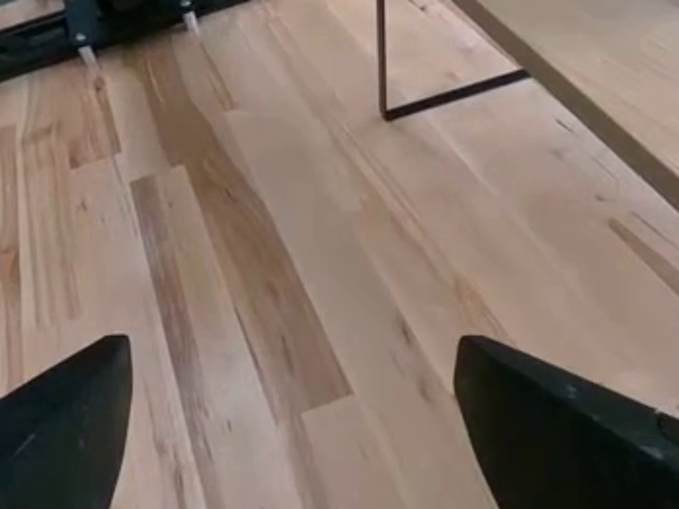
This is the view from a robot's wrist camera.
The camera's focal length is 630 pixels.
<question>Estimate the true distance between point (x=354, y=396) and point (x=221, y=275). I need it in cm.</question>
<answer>12.1</answer>
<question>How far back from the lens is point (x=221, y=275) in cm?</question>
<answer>40.2</answer>
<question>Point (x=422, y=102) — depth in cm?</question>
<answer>50.1</answer>
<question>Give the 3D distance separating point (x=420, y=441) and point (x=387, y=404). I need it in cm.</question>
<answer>2.5</answer>
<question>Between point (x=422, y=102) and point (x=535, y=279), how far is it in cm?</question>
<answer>18.4</answer>
